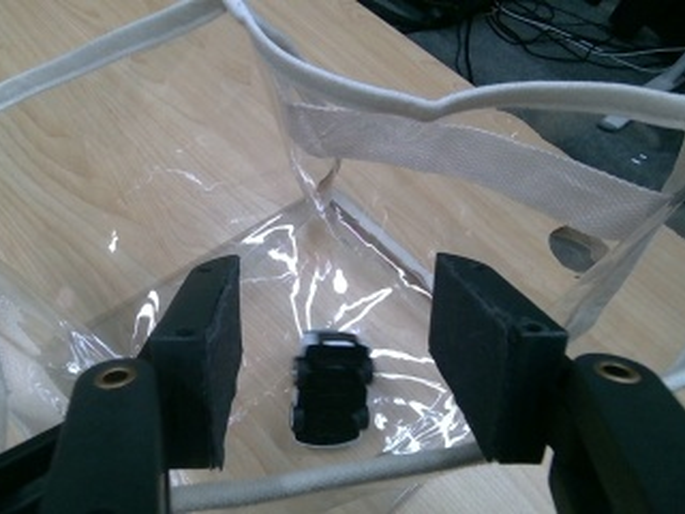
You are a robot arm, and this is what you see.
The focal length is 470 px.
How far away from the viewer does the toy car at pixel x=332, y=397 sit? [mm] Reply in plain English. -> The toy car at pixel x=332, y=397 has a depth from the camera of 242 millimeters.
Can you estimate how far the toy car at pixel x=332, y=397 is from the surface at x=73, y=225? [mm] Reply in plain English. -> distance from the surface at x=73, y=225 to the toy car at pixel x=332, y=397 is roughly 214 millimeters
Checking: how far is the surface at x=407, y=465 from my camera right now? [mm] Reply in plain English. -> The camera is separated from the surface at x=407, y=465 by 82 millimeters.
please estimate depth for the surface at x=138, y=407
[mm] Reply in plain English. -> From the look of it, the surface at x=138, y=407 is 56 millimeters from the camera.
